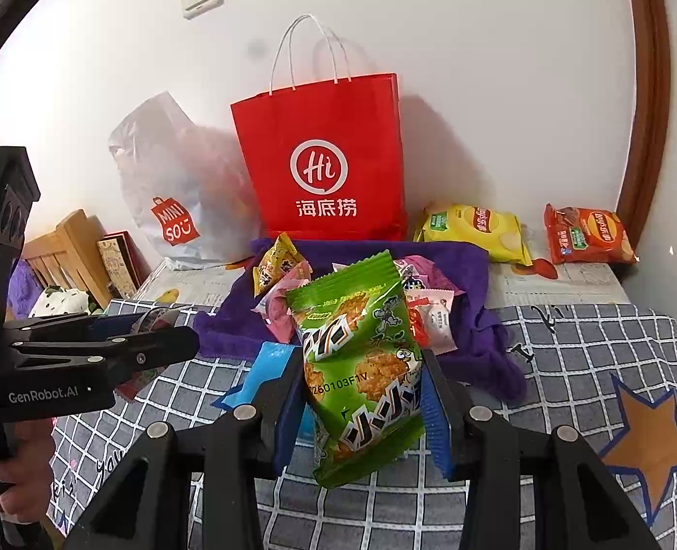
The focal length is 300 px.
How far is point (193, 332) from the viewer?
149mm

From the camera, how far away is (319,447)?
9.6 cm

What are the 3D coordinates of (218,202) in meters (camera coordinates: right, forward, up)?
(-0.198, 0.455, 0.119)

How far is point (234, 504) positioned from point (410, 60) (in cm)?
51.8

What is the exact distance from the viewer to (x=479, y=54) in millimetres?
334

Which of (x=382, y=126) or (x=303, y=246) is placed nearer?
(x=382, y=126)

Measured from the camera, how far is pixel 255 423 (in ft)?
0.245

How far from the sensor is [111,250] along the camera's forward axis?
2.435 ft

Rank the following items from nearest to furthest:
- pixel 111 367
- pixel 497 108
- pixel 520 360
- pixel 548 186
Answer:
pixel 111 367 < pixel 520 360 < pixel 497 108 < pixel 548 186

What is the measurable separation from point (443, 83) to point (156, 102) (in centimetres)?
44.8

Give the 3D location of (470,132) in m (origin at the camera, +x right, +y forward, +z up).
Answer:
(0.214, 0.423, 0.238)

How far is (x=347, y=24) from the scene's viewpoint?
0.349 m

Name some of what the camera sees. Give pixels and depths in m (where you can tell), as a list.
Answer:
- red crisp packet [585, 236]: 0.380 m
- blue packet [265, 372]
- yellow crisp packet [478, 232]: 0.429 m
- green snack packet [362, 382]: 0.098 m

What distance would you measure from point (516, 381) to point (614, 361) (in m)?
0.156

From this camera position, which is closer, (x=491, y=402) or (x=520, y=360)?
(x=491, y=402)

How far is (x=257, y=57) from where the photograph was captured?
40.3cm

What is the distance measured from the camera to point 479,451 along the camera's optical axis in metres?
0.060

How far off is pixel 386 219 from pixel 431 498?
0.360m
